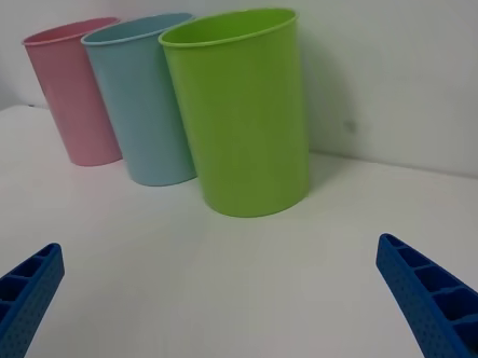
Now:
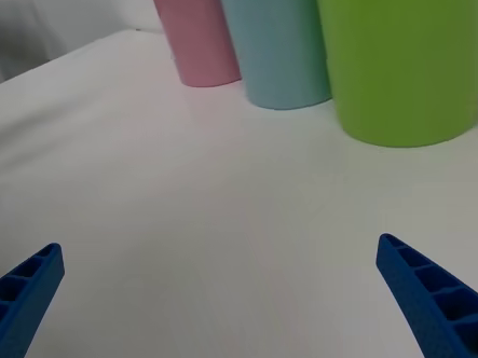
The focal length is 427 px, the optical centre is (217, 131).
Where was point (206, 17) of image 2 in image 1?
[90, 105]
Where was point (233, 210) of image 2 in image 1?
[109, 284]
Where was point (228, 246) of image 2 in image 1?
[102, 317]
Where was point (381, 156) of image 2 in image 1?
[235, 226]
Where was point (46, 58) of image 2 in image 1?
out of view
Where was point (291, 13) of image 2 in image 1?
[160, 106]
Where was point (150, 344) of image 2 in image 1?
out of view
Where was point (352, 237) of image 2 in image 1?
[205, 299]
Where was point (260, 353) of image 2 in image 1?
out of view
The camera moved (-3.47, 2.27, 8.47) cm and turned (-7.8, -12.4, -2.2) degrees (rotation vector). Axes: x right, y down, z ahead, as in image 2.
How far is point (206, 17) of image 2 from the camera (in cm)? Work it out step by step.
In image 1: (90, 105)
Lens distortion: small
Corrected for the turn = (90, 105) rotated by (7.8, 12.4, 2.2) degrees = (187, 45)
Disparity in y = 45 - 17 = 28 px
Pixels from centre = 45 - 131 = -86 px
Depth = (focal length * move down - pixels from centre * move ahead) / disparity = (427 * 2.27 - (-86) * 8.47) / 28 = (969.29 - (-728.42)) / 28 = 1697.71 / 28 = 60.6 cm
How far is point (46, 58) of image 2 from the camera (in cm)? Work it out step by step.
In image 1: out of view, so can't triangulate
Estimated depth ~ 194.3 cm
